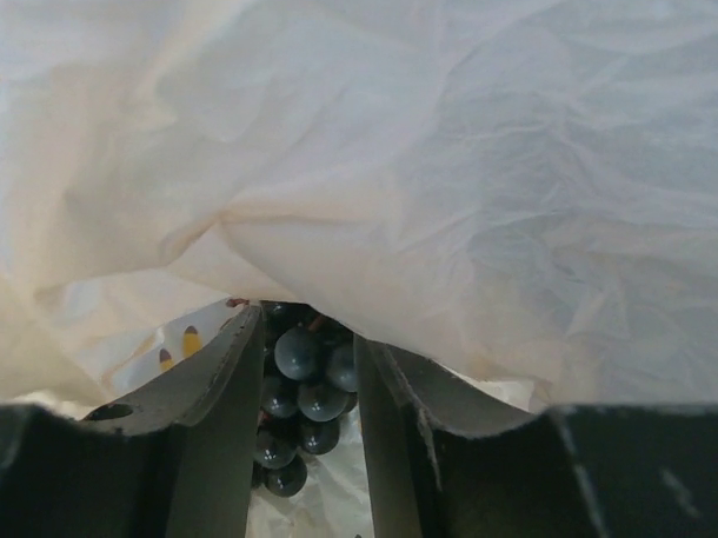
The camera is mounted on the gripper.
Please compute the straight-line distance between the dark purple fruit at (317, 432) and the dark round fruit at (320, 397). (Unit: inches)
Estimated: 0.7 in.

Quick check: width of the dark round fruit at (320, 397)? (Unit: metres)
It measures about 0.017 m.

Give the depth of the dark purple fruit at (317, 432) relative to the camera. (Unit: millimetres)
About 181 mm from the camera.

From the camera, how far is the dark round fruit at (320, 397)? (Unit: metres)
0.172 m or so.

